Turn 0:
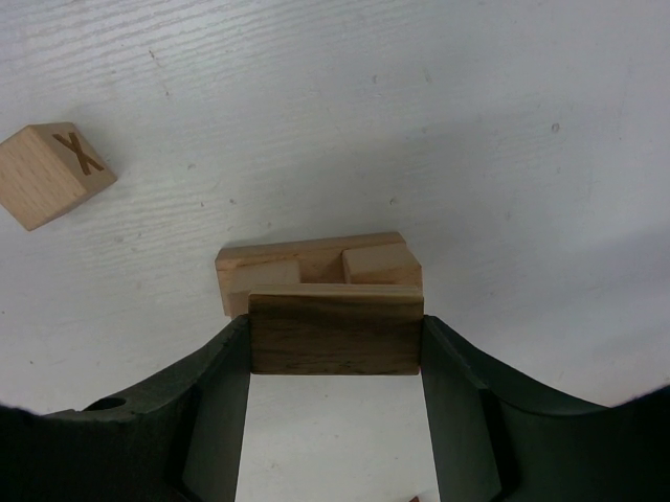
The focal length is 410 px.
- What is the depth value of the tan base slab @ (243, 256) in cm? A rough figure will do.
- 19 centimetres
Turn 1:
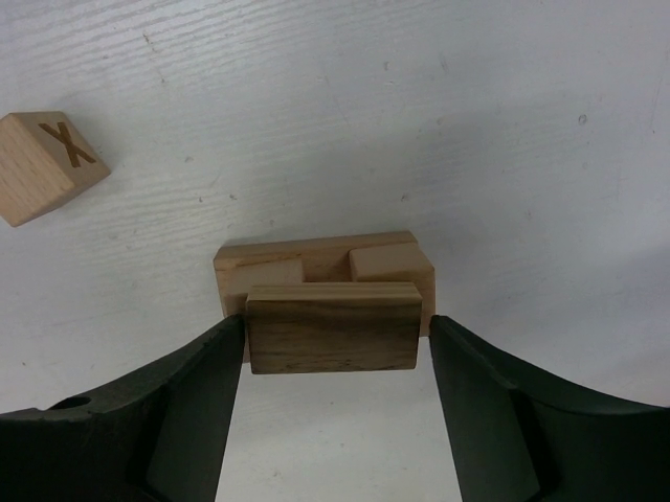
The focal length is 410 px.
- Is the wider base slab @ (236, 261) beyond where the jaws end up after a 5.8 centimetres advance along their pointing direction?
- no
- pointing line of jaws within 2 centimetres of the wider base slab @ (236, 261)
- no
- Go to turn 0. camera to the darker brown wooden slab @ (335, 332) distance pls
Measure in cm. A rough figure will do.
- 13 centimetres
